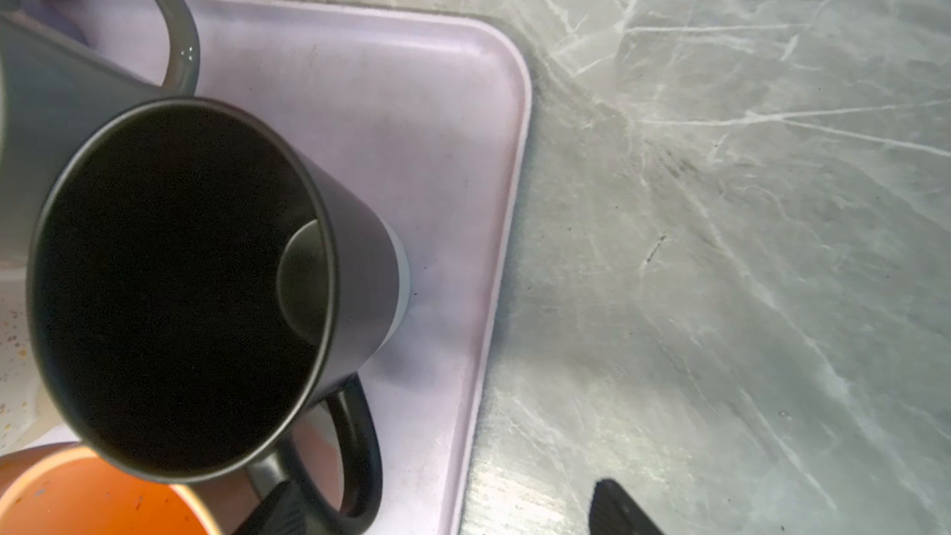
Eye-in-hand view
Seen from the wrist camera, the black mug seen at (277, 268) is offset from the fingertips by 3 in left.
